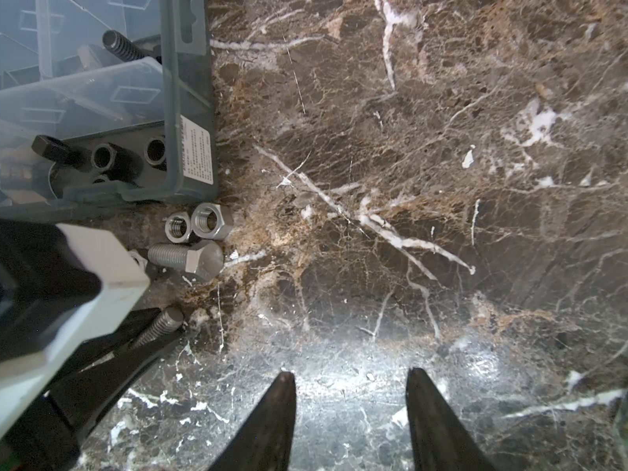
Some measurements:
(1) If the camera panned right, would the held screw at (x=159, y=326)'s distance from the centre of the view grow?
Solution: yes
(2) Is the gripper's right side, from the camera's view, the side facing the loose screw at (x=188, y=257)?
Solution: no
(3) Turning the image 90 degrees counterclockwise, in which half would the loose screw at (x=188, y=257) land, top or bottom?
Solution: bottom
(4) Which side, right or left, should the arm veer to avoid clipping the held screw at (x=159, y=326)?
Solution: right
